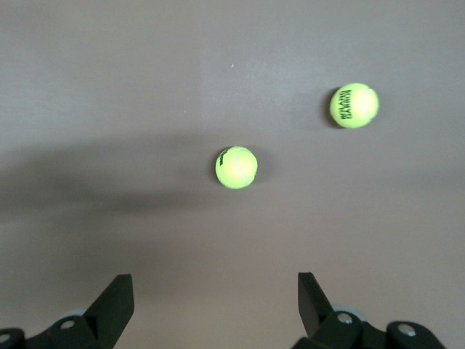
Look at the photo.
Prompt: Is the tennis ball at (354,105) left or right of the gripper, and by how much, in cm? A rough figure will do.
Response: right by 19 cm

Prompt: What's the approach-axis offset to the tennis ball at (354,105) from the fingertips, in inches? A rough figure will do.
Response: 10 in

